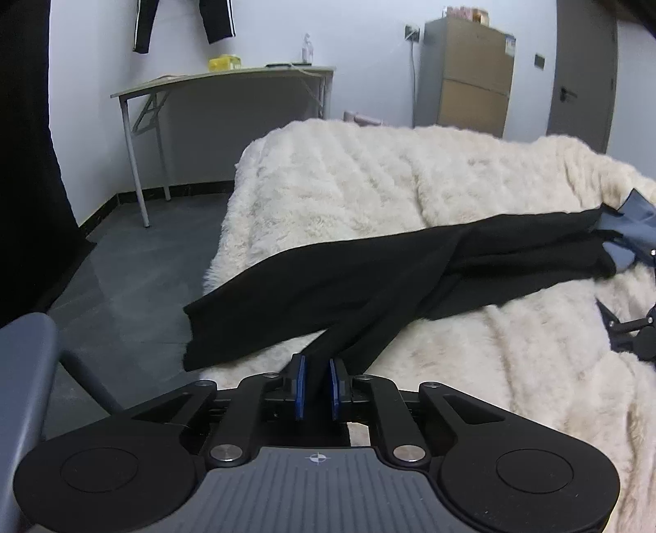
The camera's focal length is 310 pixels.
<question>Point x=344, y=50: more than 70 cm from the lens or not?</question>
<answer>Yep.</answer>
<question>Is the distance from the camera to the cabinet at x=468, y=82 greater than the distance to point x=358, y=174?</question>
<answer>Yep.</answer>
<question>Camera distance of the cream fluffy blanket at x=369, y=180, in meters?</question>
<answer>Roughly 0.479 m from the viewpoint.</answer>
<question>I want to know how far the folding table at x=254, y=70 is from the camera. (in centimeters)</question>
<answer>The depth is 98.4 cm.</answer>
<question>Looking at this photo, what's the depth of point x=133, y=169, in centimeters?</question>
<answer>About 127.2 cm.</answer>
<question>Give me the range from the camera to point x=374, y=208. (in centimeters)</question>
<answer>That's 39.7 cm.</answer>
